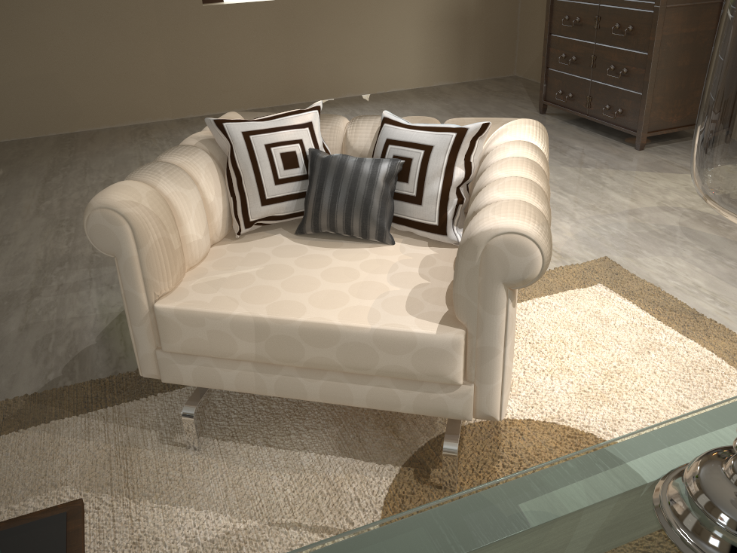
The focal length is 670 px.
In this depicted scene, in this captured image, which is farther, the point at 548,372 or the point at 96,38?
the point at 96,38

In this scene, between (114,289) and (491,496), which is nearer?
(114,289)

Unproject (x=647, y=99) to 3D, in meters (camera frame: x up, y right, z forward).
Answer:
(0.78, 1.22, 2.90)

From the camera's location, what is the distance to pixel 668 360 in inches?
62.7

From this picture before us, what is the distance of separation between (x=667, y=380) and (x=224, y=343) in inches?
39.0

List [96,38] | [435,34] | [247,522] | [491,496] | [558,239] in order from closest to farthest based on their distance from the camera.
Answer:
1. [247,522]
2. [558,239]
3. [96,38]
4. [435,34]
5. [491,496]

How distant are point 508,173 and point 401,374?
1.38 ft

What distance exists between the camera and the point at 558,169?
9.31ft

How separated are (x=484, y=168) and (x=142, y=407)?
0.92 m

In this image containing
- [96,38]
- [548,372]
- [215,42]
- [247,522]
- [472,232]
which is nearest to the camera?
[472,232]

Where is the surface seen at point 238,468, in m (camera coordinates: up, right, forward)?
(-0.38, -0.26, 1.34)

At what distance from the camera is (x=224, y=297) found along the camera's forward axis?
4.13 ft

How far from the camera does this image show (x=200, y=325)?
4.09 feet

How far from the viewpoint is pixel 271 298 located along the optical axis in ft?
4.10

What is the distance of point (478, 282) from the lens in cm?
109

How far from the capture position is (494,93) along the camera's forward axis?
4.09 m

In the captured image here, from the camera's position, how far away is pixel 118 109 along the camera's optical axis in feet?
12.1

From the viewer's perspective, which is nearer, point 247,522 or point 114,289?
point 247,522

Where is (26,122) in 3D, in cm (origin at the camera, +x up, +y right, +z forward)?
(83, -184, 353)

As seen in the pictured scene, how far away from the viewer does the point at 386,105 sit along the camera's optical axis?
3920mm

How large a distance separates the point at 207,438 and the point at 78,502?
0.36 metres

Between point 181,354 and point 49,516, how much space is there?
360mm

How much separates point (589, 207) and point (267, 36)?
225cm
